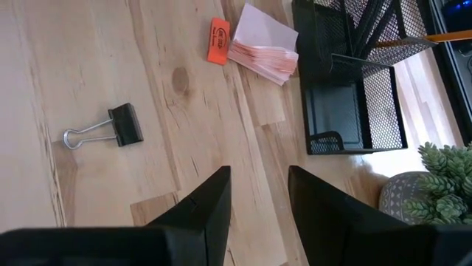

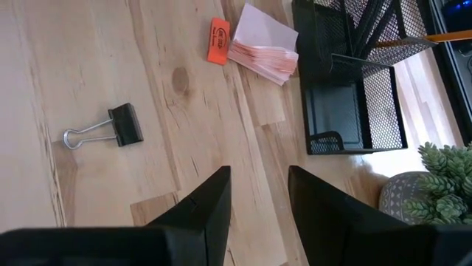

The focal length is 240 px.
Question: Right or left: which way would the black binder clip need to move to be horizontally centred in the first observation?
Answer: Right.

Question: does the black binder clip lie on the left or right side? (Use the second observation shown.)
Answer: Left.

